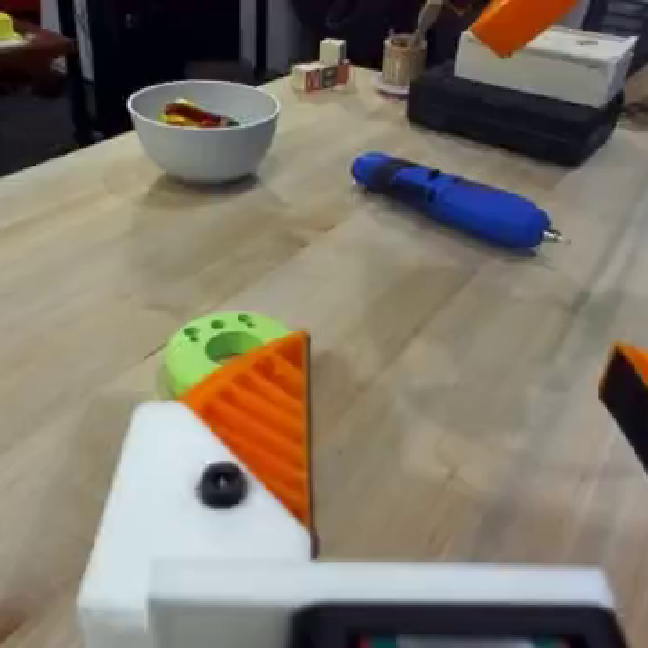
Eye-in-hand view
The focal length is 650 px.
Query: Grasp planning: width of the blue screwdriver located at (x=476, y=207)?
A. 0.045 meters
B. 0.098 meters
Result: A.
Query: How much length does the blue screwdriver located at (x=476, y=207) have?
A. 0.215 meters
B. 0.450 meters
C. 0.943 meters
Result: A.
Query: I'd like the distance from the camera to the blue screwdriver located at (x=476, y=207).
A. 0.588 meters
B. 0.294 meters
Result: A.
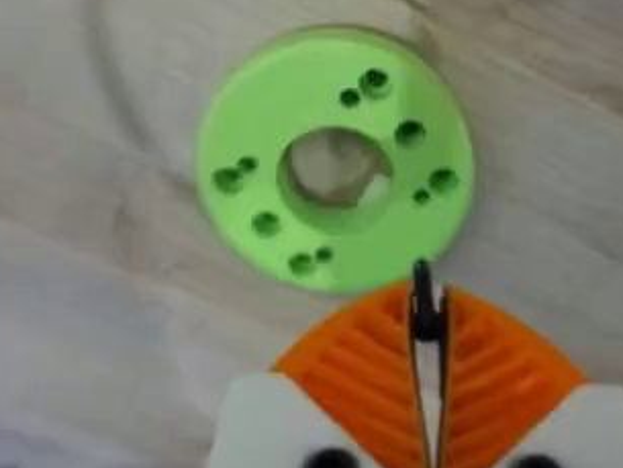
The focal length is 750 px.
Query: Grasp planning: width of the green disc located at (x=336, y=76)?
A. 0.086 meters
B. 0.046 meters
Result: A.
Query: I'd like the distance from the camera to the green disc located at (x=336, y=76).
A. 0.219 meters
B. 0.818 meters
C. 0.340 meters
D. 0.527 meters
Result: A.
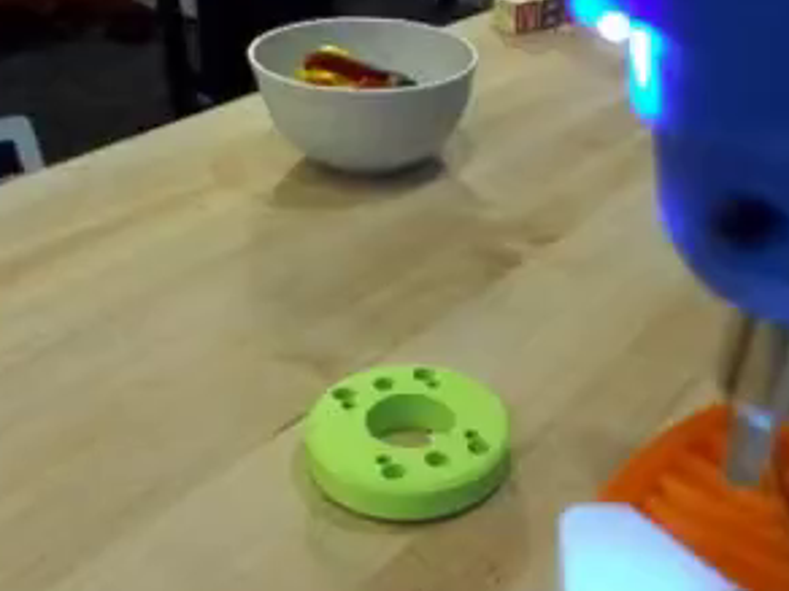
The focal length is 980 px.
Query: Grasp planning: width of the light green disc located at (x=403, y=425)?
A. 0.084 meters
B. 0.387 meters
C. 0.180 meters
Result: A.
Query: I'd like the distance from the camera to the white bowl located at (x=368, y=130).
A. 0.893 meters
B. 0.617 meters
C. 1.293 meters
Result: B.
